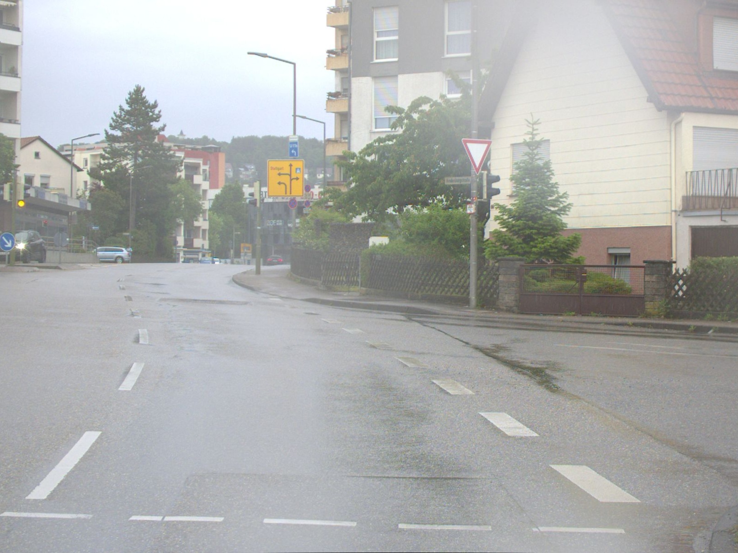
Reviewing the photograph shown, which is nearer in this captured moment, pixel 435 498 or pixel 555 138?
pixel 435 498

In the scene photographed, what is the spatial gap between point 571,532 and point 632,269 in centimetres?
2782

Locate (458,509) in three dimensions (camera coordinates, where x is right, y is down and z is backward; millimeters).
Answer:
(509, 1321, -9005)

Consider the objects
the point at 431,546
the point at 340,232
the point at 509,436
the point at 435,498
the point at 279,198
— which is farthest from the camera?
the point at 279,198

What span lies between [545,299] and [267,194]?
21499mm

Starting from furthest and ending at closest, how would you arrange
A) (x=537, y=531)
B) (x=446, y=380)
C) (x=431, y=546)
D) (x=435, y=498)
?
(x=446, y=380) > (x=435, y=498) > (x=537, y=531) > (x=431, y=546)

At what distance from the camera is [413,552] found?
768 centimetres

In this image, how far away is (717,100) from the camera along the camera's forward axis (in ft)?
111

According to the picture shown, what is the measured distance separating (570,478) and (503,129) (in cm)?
3045

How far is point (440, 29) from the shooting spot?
64.4m

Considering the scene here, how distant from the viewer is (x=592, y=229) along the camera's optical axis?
3674 centimetres

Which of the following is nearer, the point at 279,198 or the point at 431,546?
the point at 431,546

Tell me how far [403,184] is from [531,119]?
17.2 feet

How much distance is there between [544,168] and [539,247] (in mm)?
1756

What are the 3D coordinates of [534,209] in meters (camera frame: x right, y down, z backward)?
(3.48, -1.40, -33.16)

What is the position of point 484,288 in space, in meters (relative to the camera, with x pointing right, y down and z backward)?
(2.42, 0.26, -33.11)

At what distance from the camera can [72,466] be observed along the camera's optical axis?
407 inches

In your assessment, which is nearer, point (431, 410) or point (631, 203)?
point (431, 410)

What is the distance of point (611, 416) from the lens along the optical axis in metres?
13.6

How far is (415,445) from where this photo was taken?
38.6 feet

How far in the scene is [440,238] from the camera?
123ft

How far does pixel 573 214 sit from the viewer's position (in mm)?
37371

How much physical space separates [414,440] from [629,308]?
63.2ft
